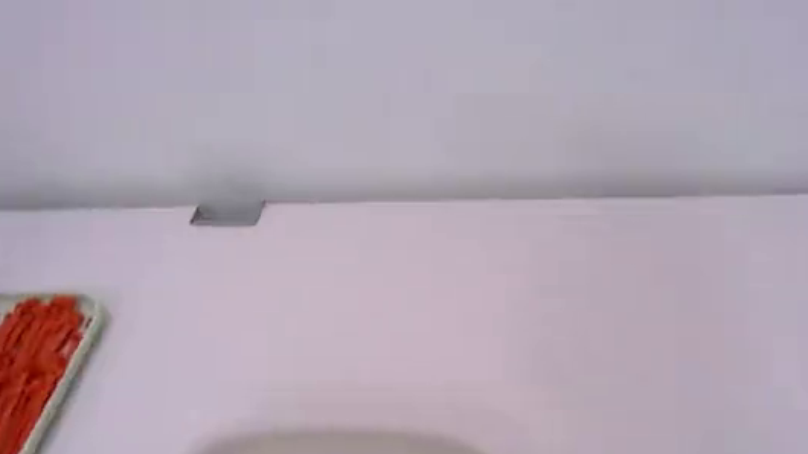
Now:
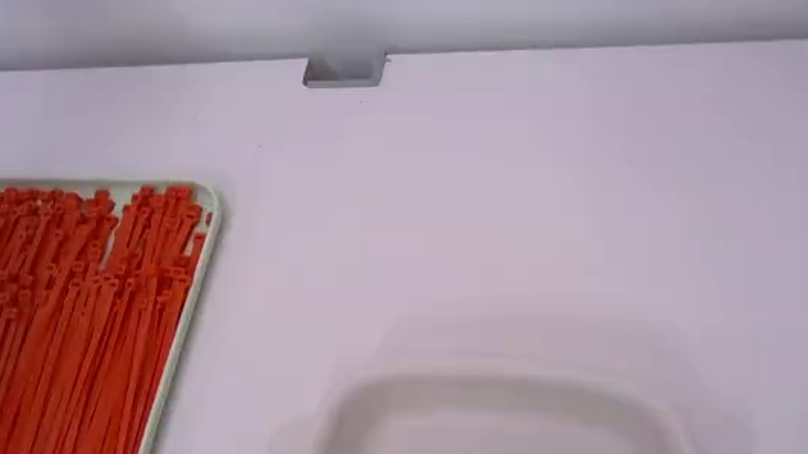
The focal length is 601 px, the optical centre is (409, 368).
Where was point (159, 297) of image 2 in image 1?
[27, 387]
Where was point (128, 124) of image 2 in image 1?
[23, 251]
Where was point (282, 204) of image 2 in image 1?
[162, 312]
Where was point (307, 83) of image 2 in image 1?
[193, 223]
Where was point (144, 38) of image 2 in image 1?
[50, 187]
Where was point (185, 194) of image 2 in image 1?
[68, 303]
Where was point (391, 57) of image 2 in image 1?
[269, 204]
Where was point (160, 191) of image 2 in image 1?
[45, 301]
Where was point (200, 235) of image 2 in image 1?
[78, 336]
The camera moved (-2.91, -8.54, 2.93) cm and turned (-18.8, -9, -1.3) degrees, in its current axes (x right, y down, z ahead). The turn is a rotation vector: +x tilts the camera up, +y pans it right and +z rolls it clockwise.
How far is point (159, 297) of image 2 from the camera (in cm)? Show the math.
Same point in image 1: (27, 387)
Lens distortion: small
Without the rotation = (27, 387) rotated by (18.8, 9, 1.3) degrees = (137, 183)
Disparity in y = 183 - 297 = -114 px
Pixels from centre = 183 - 368 = -185 px
Depth = (focal length * move down - pixels from centre * move ahead) / disparity = (601 * (-8.54) - (-185) * 2.93) / (-114) = (-5132.54 - (-542.05)) / (-114) = -4590.49 / (-114) = 40.3 cm
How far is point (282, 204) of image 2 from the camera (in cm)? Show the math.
Same point in image 1: (162, 312)
Lens distortion: small
Without the rotation = (162, 312) rotated by (18.8, 9, 1.3) degrees = (254, 102)
Disparity in y = 102 - 204 = -102 px
Pixels from centre = 102 - 368 = -266 px
Depth = (focal length * move down - pixels from centre * move ahead) / disparity = (601 * (-8.54) - (-266) * 2.93) / (-102) = (-5132.54 - (-779.38)) / (-102) = -4353.16 / (-102) = 42.7 cm
